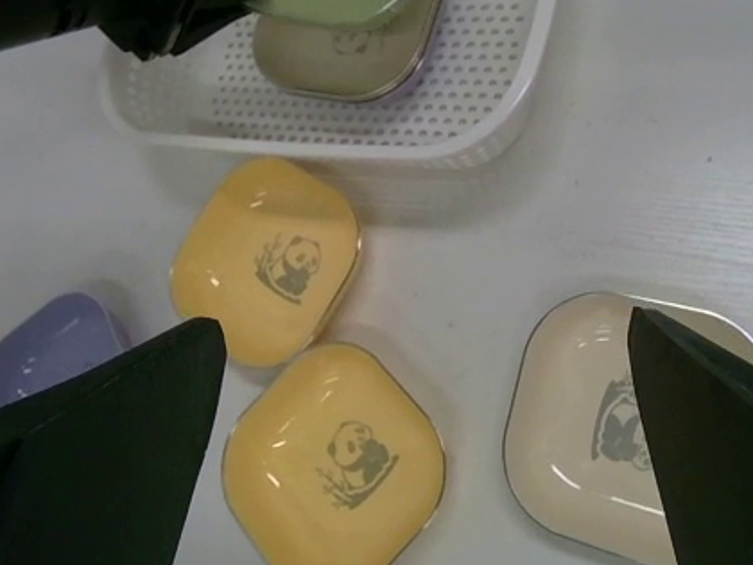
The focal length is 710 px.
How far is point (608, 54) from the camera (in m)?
0.503
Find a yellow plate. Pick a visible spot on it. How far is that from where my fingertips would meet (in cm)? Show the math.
Where the fingertips would meet: pixel (424, 328), depth ≈ 14.9 cm
Yellow plate: pixel (332, 460), depth ≈ 48.5 cm
Forward = object depth − fingertip depth = 48.5 − 14.9 = 33.6 cm
Right of the fingertips ≈ -7.5 cm
Down from the fingertips ≈ 13.4 cm
Distance = √(forward² + right² + down²) = √(33.6² + (-7.5)² + 13.4²) = 36.9 cm
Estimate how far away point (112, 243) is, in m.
0.611
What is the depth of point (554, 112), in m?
0.505
